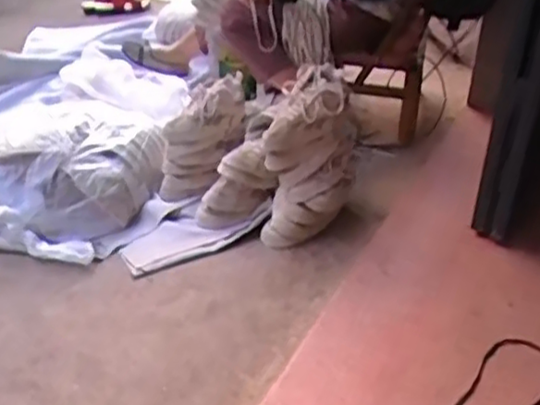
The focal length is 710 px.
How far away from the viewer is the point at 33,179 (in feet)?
5.215

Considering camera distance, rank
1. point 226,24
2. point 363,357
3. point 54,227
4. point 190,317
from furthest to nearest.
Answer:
1. point 226,24
2. point 54,227
3. point 190,317
4. point 363,357

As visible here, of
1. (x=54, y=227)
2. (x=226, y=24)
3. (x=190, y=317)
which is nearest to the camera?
(x=190, y=317)

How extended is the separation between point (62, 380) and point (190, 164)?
68.4 cm

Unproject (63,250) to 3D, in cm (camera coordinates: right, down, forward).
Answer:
(-44.8, 10.3, 154.8)

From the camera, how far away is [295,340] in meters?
1.365

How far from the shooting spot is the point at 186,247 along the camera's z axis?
158.4 centimetres

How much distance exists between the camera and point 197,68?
2288 millimetres

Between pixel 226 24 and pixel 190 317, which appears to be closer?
pixel 190 317

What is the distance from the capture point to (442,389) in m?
1.213

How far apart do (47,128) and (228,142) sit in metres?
0.438

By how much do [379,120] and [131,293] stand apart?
114.8 centimetres

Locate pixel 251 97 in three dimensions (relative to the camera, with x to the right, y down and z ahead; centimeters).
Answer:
(-5.7, -31.8, 214.3)

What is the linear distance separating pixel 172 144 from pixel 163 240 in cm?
27.9

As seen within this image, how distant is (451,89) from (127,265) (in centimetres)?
114.6

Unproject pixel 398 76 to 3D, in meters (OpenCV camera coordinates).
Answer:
(0.356, -0.351, 1.950)

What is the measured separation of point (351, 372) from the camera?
4.027ft

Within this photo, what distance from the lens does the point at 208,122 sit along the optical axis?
174.3 cm

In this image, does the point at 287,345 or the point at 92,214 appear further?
the point at 92,214

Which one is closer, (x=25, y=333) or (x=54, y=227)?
(x=25, y=333)

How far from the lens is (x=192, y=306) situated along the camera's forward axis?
1.420 m

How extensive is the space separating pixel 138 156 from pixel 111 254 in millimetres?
284

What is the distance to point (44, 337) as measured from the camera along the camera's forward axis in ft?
4.619
